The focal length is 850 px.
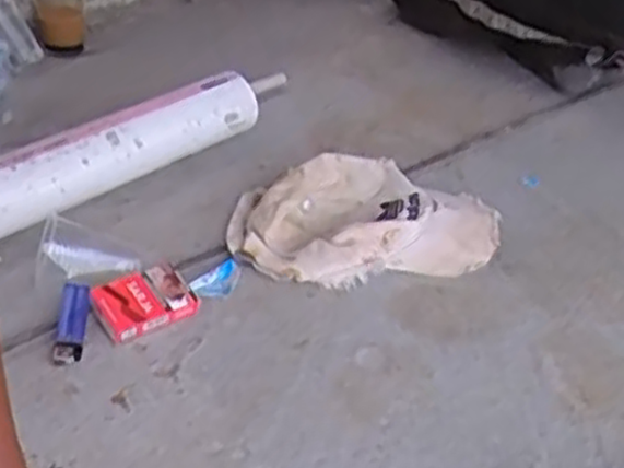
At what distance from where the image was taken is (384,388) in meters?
0.770

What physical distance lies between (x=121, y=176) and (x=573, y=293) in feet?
1.704

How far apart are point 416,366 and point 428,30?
85.2cm

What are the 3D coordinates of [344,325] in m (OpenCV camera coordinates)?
(0.032, 0.088, 0.825)

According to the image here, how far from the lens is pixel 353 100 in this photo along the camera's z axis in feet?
4.488

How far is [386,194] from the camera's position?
3.388ft

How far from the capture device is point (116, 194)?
973 mm

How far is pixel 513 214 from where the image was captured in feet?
3.400

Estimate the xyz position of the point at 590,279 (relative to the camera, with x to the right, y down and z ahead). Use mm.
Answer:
(310, 51, 954)

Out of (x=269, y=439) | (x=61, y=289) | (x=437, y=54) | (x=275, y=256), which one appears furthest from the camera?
(x=437, y=54)

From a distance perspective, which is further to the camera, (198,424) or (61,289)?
(61,289)

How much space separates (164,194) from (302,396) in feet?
1.090

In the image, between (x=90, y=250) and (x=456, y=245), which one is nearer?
(x=90, y=250)

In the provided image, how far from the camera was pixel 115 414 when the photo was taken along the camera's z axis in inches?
27.99

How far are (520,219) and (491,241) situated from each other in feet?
0.280

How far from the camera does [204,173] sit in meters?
1.021

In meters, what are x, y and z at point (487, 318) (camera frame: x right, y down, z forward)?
(0.180, 0.087, 0.876)

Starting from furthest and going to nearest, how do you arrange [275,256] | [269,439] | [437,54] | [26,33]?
[437,54] > [26,33] > [275,256] > [269,439]

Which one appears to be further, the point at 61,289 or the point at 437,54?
the point at 437,54

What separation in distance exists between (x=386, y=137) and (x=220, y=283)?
0.460m

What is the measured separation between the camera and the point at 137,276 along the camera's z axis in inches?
32.41

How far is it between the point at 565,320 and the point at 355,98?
23.86 inches

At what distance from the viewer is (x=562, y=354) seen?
0.839m
